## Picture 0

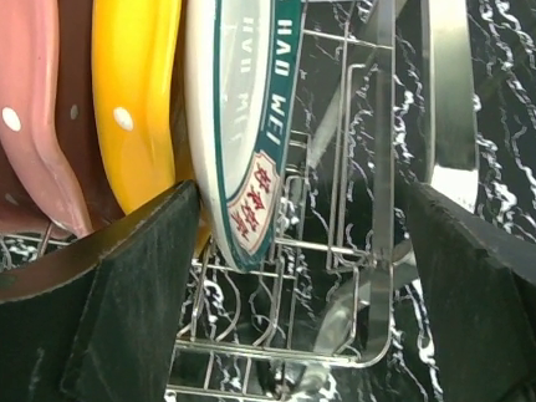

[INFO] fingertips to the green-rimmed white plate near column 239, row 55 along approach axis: 0.095 m
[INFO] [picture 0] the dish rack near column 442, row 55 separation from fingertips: 0.105 m
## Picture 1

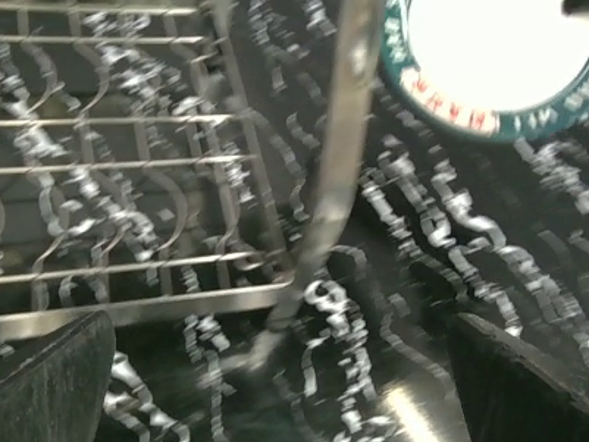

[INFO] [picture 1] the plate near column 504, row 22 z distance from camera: 0.470 m
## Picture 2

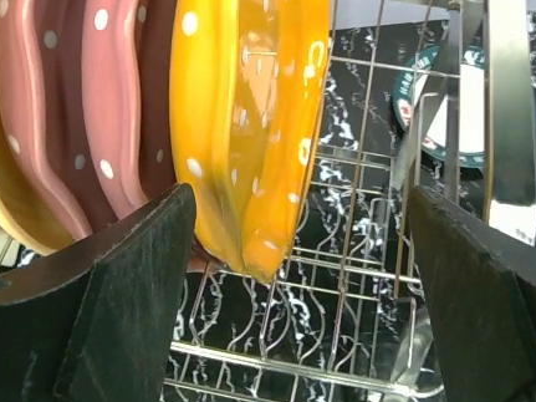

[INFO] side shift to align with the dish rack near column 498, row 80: Right 0.086 m
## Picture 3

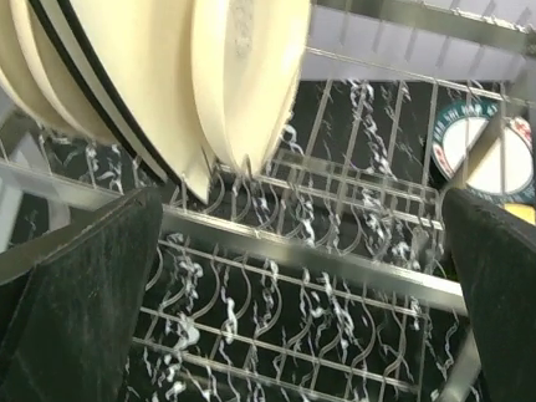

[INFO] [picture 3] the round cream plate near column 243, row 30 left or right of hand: Left
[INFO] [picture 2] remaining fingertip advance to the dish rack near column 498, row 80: 0.080 m
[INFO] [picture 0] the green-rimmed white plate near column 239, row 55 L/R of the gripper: Left
